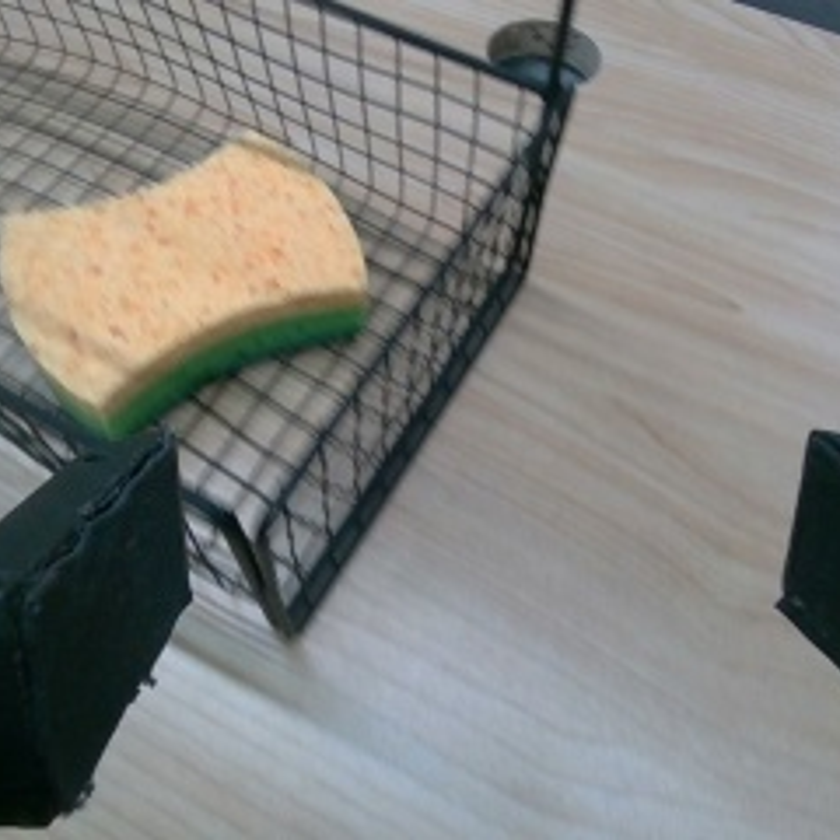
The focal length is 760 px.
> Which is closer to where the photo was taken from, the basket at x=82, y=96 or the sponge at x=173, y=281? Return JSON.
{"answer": "sponge"}
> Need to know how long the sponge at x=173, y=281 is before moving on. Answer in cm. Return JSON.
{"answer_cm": 9.7}
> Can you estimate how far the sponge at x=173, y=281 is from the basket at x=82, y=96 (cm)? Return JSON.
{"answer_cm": 13.5}
